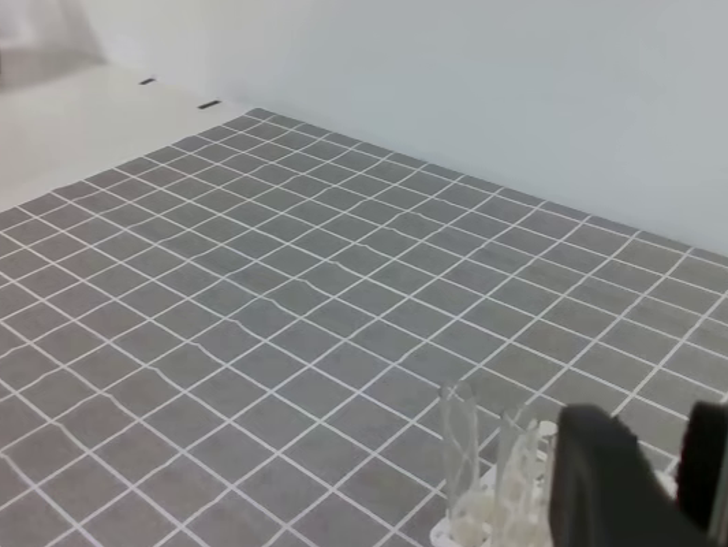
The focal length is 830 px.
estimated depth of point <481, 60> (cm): 79
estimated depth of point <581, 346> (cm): 61
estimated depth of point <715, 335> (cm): 62
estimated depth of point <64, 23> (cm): 128
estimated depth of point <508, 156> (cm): 82
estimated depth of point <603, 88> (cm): 72
